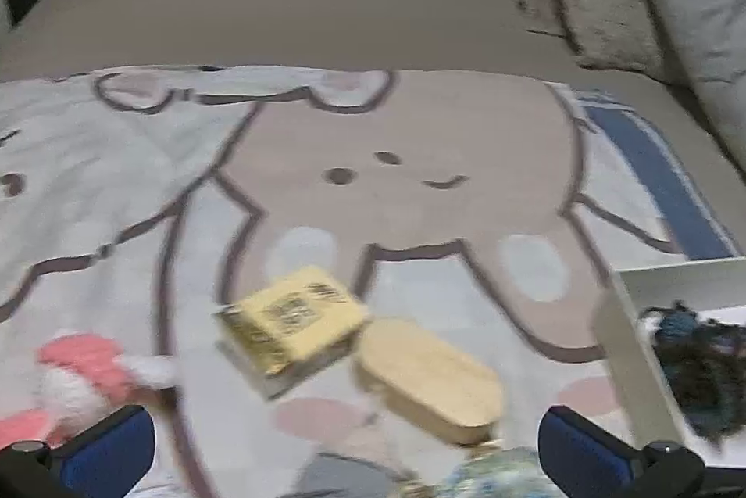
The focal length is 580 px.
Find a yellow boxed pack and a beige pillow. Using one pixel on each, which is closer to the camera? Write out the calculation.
Yellow boxed pack: at (293, 327), depth ≈ 32.3 cm
Beige pillow: at (610, 27), depth ≈ 66.2 cm
Compare the depths: 32.3 < 66.2
Closer to the camera: yellow boxed pack
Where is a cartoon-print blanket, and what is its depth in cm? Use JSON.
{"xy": [115, 203], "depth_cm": 42.2}
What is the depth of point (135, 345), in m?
0.334
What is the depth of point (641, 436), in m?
0.295
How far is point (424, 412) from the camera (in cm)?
30.6
